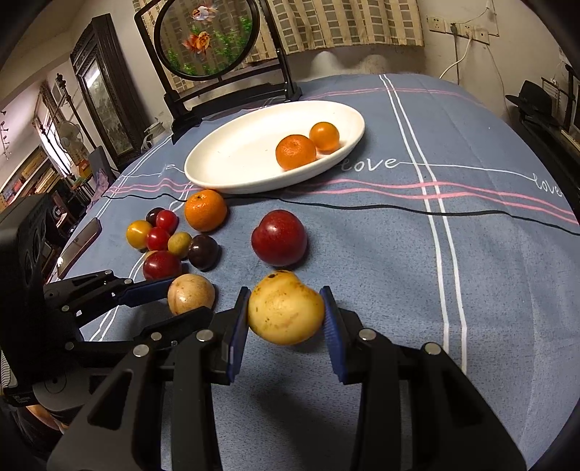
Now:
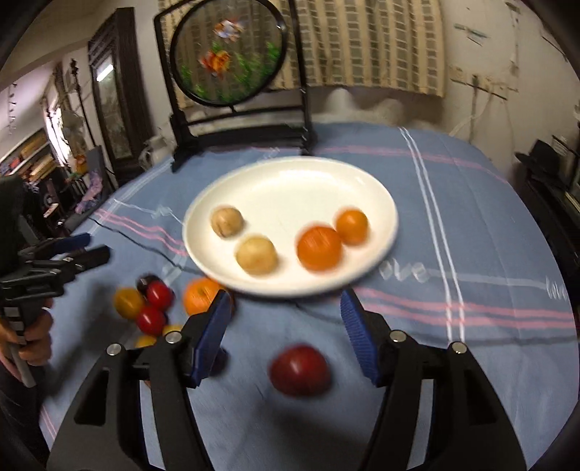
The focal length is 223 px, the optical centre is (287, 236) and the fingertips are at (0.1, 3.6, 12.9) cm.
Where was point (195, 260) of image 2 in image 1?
[194, 180]
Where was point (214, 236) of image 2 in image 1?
[210, 165]
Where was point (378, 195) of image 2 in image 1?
[347, 114]
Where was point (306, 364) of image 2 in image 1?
[282, 225]
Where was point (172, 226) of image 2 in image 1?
[176, 176]
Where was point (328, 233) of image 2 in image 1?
[300, 138]
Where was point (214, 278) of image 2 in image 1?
[209, 186]
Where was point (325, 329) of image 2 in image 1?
[304, 210]
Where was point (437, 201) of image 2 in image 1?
[409, 117]
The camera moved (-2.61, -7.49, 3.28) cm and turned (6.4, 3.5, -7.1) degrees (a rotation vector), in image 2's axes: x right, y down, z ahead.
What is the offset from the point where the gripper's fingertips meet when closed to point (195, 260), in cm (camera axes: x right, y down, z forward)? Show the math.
Match in image 1: (194, 180)
Lens distortion: too large to triangulate
Depth by eye ≈ 20.1 cm
Right of the camera ≈ -8.8 cm
Down from the camera ≈ 2.3 cm
Offset = (right, down, depth) - fingertips = (-8.8, 2.3, 20.1) - (0.1, 3.6, 12.9) = (-8.9, -1.3, 7.2) cm
Would closing now pinch that exact spot? no
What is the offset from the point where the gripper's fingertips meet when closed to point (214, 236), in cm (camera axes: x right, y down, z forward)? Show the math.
Match in image 1: (210, 165)
Lens distortion: too large to triangulate
Depth by eye ≈ 26.6 cm
Right of the camera ≈ -9.0 cm
Down from the camera ≈ 0.0 cm
Offset = (right, down, depth) - fingertips = (-9.0, 0.0, 26.6) - (0.1, 3.6, 12.9) = (-9.1, -3.6, 13.7) cm
Would closing now pinch that exact spot? no
